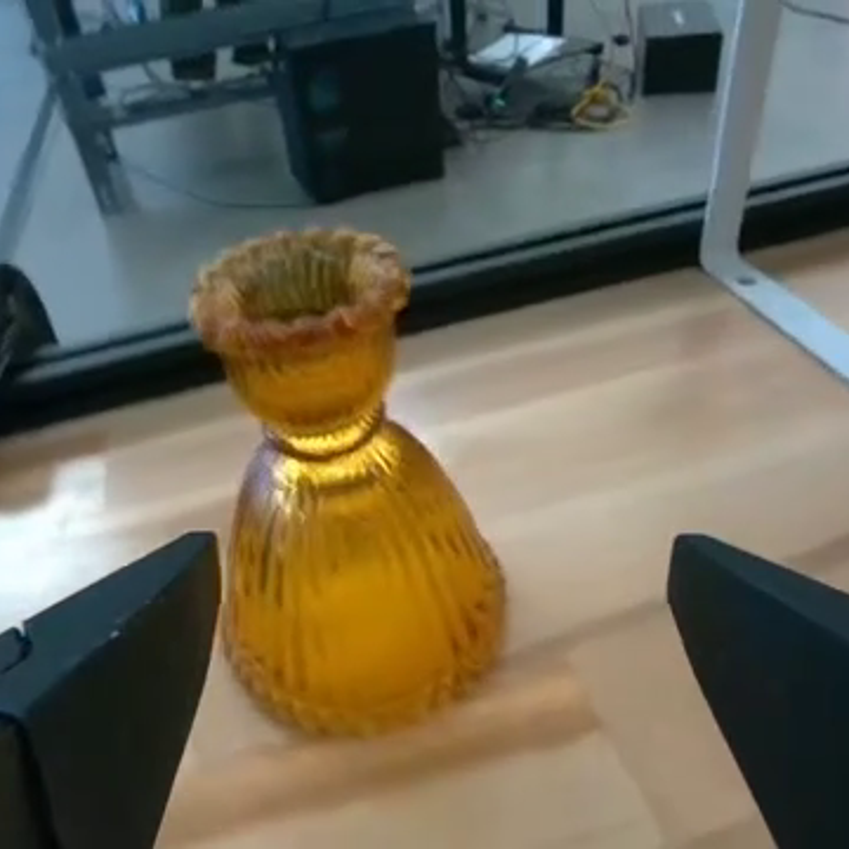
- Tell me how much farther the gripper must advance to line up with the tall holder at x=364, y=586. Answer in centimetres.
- 3.9 cm
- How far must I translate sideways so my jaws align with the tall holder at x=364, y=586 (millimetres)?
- 13 mm left
